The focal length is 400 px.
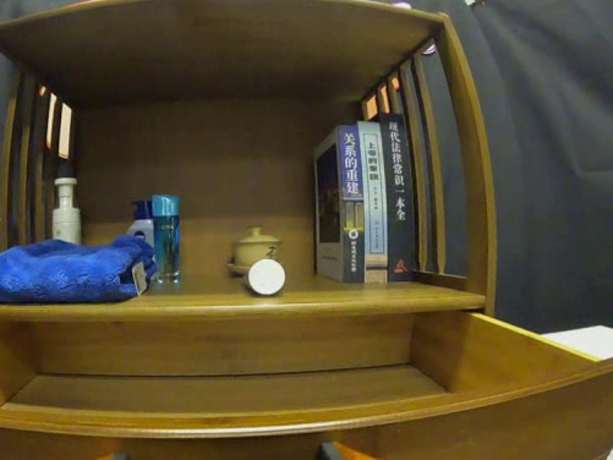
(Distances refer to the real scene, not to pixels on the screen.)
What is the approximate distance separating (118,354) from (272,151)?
1.645 feet

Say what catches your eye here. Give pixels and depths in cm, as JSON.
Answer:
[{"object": "folded blue towel", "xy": [64, 273], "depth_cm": 33.4}, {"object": "white pump bottle", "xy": [65, 209], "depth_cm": 54.3}, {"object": "wooden cabinet", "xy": [214, 209], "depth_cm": 72.1}, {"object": "small lidded ceramic pot", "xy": [255, 247], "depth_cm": 62.4}, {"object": "blue bottle", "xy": [165, 236], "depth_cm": 58.4}, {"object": "countertop", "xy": [288, 302], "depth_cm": 36.4}]

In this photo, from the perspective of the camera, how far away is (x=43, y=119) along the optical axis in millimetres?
508

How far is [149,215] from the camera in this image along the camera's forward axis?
0.601 metres

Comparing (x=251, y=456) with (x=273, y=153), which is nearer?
(x=251, y=456)

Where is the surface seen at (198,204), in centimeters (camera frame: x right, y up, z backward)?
(-19.4, 5.6, -71.6)

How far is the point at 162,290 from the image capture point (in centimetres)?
45.9

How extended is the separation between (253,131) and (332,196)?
252 mm

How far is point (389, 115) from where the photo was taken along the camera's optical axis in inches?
23.07

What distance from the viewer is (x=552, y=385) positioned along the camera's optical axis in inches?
6.49

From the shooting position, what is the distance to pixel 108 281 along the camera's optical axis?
0.338m

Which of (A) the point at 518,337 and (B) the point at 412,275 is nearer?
(A) the point at 518,337

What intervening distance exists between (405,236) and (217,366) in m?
0.330

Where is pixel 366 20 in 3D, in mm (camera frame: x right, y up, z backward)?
(100, 340, -485)

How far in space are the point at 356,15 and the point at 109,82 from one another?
16.64 inches

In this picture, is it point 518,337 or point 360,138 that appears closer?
point 518,337

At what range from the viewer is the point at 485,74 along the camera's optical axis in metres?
1.339

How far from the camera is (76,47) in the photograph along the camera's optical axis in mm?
459
